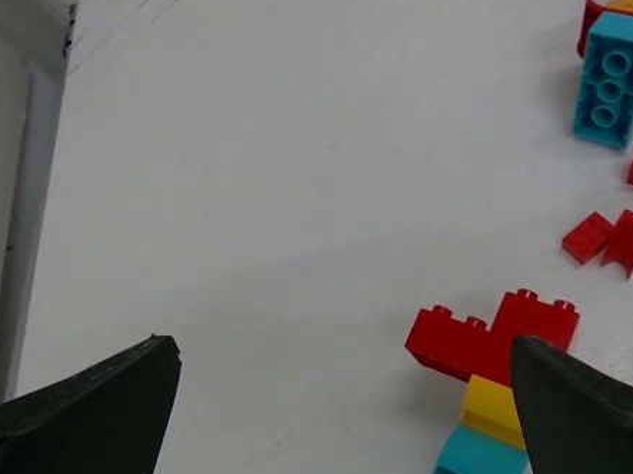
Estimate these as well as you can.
- Need the left-right offset of the teal block at 625,42 wrt the fingertips. [inches]
- From here, 5.2 inches right.
- After a 10 inches push forward along its pointing axis, is the end effector still shy of the teal block at 625,42? True or false?
- false
